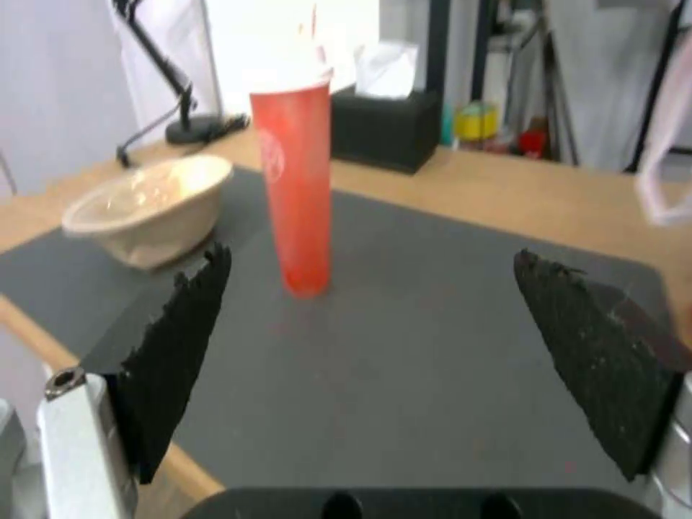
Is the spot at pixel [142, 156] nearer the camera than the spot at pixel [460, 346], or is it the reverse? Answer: spot at pixel [460, 346]
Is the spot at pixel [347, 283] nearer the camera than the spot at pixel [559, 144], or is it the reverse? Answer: spot at pixel [347, 283]
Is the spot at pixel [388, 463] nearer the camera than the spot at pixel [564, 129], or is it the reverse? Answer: spot at pixel [388, 463]
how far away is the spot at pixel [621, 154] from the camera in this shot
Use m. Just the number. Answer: 2.226
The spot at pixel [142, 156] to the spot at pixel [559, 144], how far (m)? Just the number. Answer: 2.446
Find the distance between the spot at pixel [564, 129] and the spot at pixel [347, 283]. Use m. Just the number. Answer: 2.442
